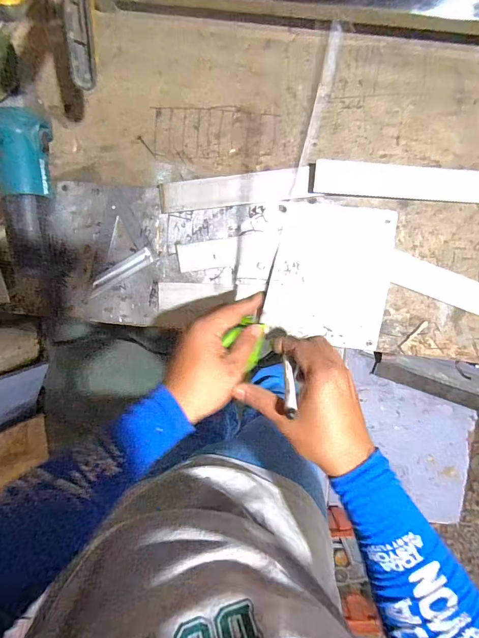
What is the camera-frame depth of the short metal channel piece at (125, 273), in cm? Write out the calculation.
Edge pixels: (91, 290), (153, 253)
Actual size parallel to the image plane ≈ 10.3 cm
Apparent size = √((153 - 91)² + (290 - 253)²) = 72 px
Focal length ≈ 360 px
Distance = focal length × actual size / apparent size = 360 × 10.3 / 72 = 51.5 cm
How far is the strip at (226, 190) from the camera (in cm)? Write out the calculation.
Edge pixels: (162, 199), (308, 182)
Actual size parallel to the image plane ≈ 19.8 cm
Apparent size = √((308 - 162)² + (199 - 182)²) = 147 px
Distance = focal length × actual size / apparent size = 360 × 19.8 / 147 = 48.5 cm
